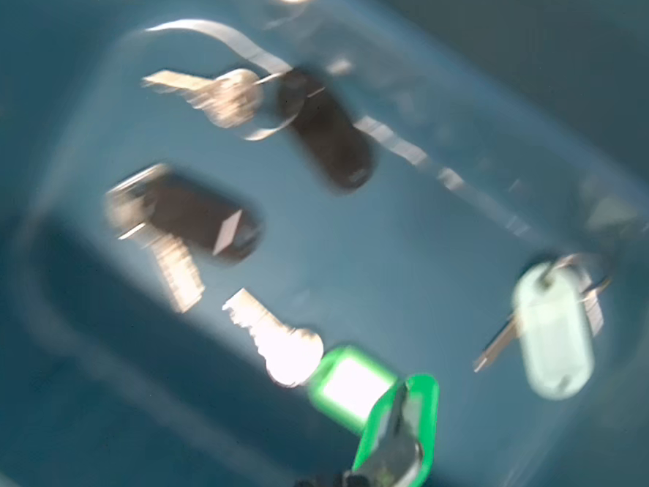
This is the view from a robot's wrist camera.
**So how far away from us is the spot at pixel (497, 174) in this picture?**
20 cm

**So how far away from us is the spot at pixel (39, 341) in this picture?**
20 cm

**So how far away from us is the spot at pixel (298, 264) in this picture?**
20 cm

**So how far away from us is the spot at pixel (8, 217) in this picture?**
18 cm

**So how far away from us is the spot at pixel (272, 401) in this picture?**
20 cm

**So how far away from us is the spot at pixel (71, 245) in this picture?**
20 cm

